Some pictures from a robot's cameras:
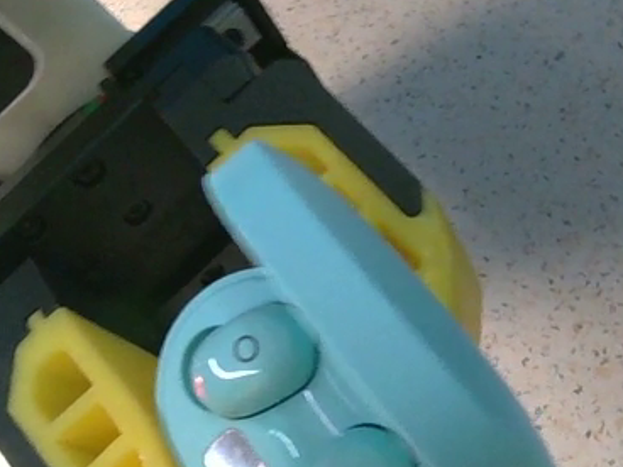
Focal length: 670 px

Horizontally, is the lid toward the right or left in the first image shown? Right
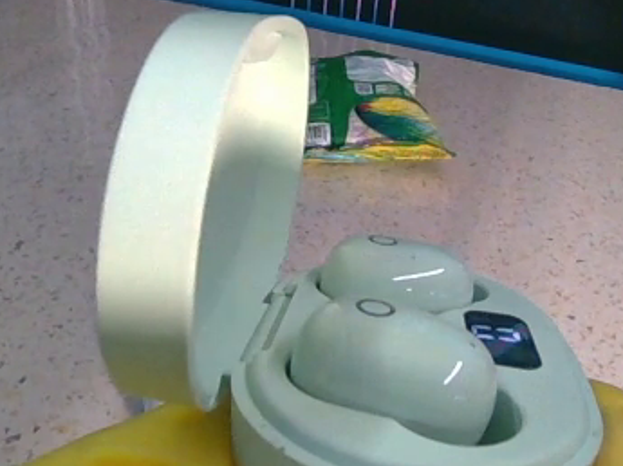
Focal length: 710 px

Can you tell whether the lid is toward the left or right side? Left
